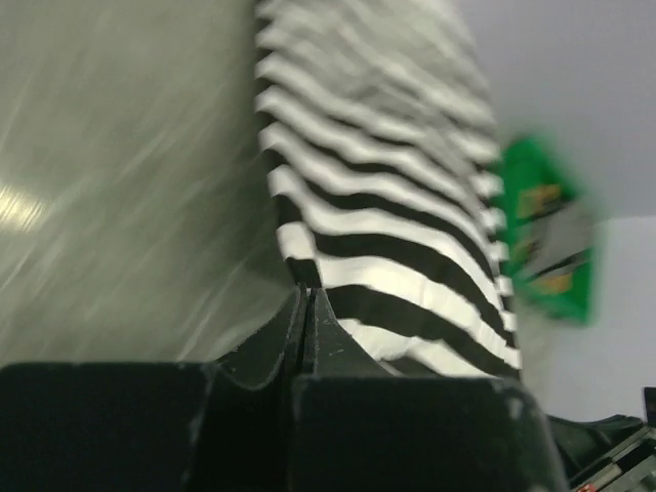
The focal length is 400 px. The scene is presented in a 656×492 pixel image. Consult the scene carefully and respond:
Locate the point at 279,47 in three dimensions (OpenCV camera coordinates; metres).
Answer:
(-0.043, -0.184, 0.364)

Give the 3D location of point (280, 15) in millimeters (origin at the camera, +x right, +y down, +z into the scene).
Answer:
(-43, -215, 368)

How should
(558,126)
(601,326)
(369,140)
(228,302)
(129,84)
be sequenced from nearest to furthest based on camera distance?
1. (129,84)
2. (228,302)
3. (369,140)
4. (558,126)
5. (601,326)

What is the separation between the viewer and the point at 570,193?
2.463 ft

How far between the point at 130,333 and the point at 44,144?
141 mm

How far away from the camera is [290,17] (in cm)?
37.4

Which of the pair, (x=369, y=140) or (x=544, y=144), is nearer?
(x=369, y=140)

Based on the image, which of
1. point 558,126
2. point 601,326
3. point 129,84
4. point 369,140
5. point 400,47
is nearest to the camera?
point 129,84

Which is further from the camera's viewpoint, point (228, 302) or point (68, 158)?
point (228, 302)

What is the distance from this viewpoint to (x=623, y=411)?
0.72 metres

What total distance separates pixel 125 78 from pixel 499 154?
552mm

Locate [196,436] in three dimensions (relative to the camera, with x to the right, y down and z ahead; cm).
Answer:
(-1.1, 1.6, 3.4)

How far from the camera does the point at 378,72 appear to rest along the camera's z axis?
17.02 inches

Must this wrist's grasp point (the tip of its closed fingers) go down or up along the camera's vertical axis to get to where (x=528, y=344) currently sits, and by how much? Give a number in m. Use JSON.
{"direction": "down", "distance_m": 0.157}

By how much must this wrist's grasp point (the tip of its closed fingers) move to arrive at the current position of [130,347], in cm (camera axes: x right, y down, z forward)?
(-13.9, 5.6, 14.5)

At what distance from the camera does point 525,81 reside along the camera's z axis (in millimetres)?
580

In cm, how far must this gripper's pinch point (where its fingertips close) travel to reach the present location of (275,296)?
23.0

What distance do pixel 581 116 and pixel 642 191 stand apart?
0.26m

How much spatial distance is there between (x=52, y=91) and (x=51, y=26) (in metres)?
0.04

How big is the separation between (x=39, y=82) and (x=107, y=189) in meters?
0.08

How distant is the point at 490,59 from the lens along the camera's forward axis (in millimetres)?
561

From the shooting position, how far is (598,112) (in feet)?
1.95

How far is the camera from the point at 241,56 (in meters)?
0.35

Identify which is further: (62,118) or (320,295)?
(62,118)

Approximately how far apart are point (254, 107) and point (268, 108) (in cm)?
2.1

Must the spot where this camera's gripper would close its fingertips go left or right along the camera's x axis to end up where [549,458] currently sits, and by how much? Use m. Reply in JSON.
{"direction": "right", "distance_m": 0.023}

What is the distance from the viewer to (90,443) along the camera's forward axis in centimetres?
3.0
